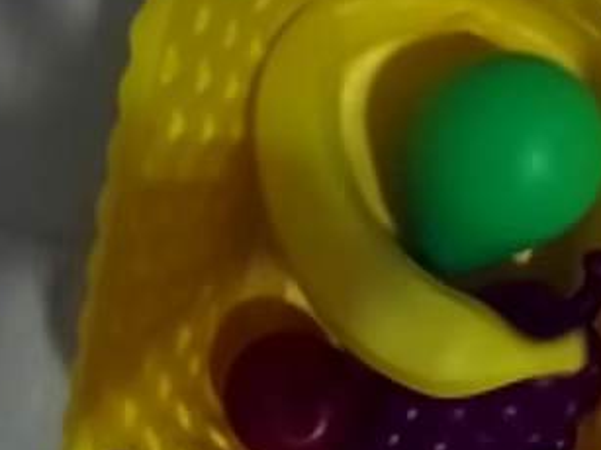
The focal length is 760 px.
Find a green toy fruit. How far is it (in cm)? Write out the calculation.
Pixel: (508, 137)
Endpoints: (461, 70), (532, 247)
Size in the image = √((532 − 461)² + (247 − 70)²) = 191 px
Real size ≈ 6.1 cm
Distance from the camera = focal length × real size ÷ size in the image = 760 × 6.1 ÷ 191 = 24.3 cm
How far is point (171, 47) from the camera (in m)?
0.193
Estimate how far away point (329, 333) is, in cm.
26.1
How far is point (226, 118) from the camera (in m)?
0.240
